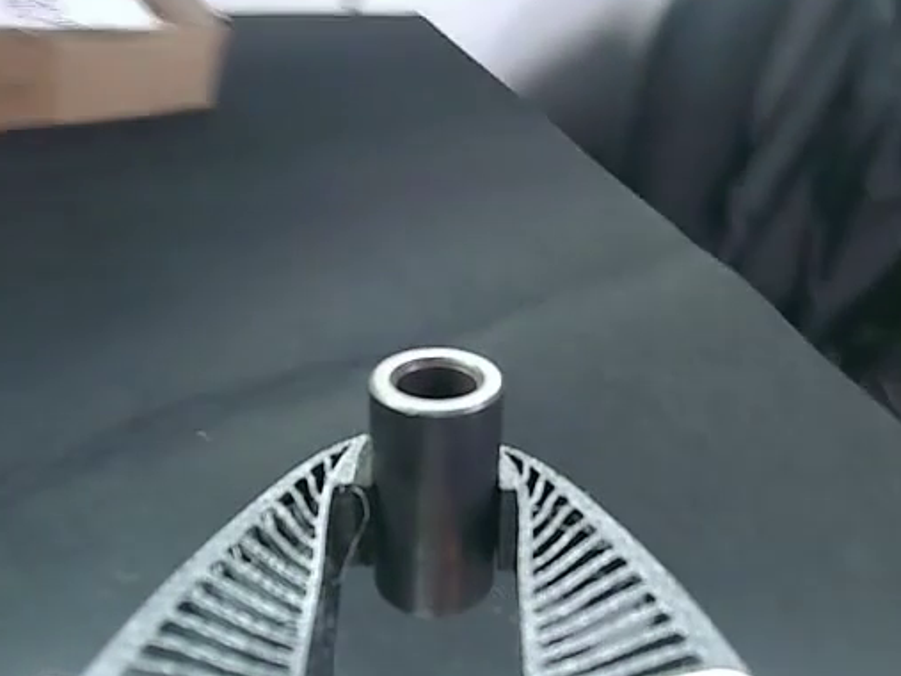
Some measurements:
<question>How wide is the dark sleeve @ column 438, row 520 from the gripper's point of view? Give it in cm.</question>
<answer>1.9 centimeters.</answer>
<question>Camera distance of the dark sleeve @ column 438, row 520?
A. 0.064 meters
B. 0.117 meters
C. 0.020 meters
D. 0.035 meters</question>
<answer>B</answer>
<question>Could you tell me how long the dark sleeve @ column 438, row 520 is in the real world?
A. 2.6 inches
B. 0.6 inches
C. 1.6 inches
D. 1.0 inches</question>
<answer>C</answer>
